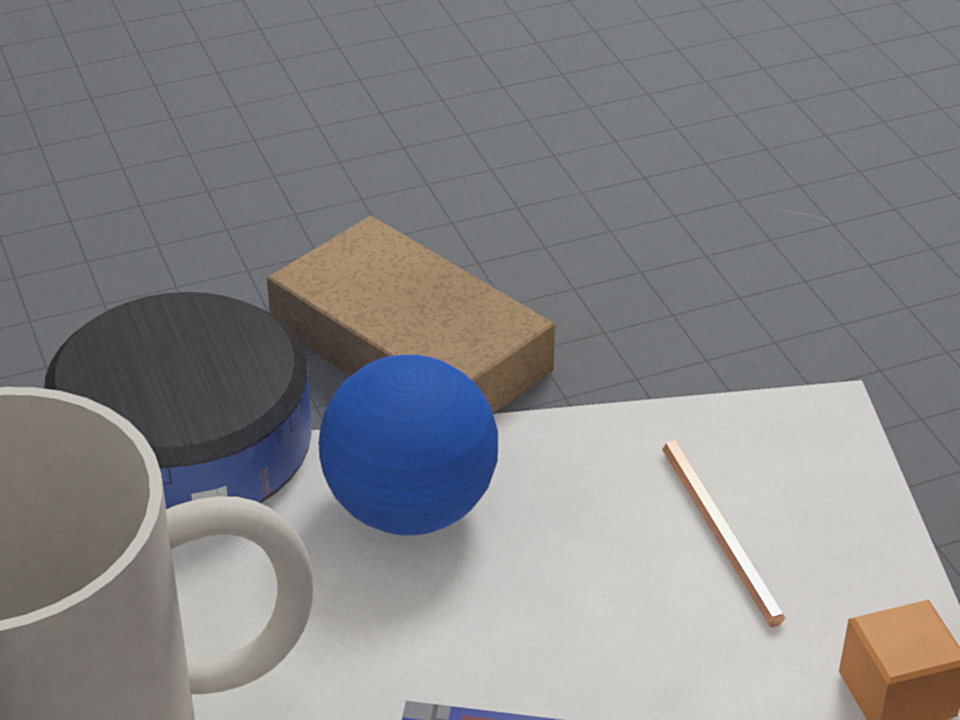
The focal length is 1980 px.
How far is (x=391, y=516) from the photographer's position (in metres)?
0.60

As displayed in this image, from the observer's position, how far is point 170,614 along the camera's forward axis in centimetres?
51.4

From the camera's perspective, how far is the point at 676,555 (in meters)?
0.63

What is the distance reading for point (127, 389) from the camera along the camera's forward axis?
632mm

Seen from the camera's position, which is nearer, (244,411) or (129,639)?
(129,639)

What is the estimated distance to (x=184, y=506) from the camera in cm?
51.4

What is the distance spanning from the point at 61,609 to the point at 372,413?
152 millimetres

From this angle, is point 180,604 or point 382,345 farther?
point 382,345

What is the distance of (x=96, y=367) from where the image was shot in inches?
25.21

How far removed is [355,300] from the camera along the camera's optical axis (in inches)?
27.04

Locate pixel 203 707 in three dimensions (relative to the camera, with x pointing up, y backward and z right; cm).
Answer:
(-10.1, -57.9, -8.1)

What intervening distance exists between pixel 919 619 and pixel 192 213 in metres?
0.33

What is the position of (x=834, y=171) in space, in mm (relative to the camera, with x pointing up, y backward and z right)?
(75, -788, 141)

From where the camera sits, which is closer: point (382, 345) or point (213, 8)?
point (382, 345)

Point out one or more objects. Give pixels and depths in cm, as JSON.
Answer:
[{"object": "can", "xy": [198, 390], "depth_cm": 63.2}, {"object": "mug", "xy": [132, 610], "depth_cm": 48.9}]

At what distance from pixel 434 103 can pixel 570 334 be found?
0.16m

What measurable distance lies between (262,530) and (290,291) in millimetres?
186

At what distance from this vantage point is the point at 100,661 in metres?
0.49
